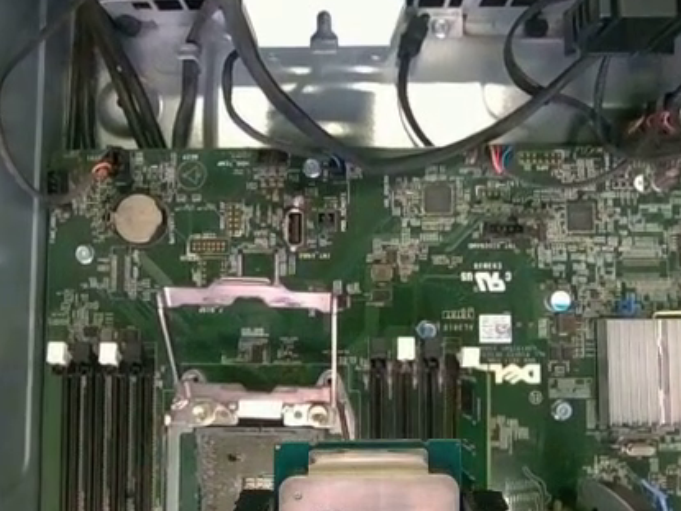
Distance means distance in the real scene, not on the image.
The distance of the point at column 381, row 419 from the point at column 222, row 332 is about 7.3 cm.
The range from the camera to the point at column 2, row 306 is 24.0 cm.
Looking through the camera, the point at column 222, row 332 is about 26.5 cm away.
